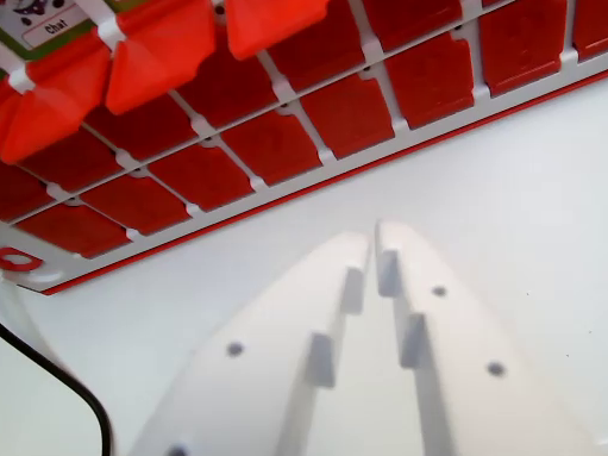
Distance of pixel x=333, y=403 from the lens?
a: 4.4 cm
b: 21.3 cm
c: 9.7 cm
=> b
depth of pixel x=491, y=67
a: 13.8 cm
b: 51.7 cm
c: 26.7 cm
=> a
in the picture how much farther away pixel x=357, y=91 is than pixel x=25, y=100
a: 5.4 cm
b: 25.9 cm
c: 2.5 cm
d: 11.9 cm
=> c
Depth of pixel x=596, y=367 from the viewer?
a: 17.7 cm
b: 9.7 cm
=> a
